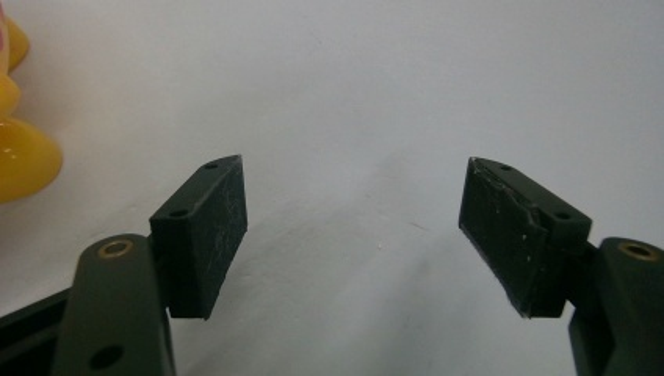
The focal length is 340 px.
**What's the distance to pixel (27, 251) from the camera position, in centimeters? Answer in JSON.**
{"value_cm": 11.1}

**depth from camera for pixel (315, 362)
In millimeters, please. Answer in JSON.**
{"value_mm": 109}

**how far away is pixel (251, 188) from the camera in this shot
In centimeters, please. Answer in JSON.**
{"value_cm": 13.2}

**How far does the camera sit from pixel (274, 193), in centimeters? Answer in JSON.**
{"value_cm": 13.2}

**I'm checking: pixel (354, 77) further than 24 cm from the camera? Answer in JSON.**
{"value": false}

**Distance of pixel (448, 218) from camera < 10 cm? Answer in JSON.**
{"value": false}

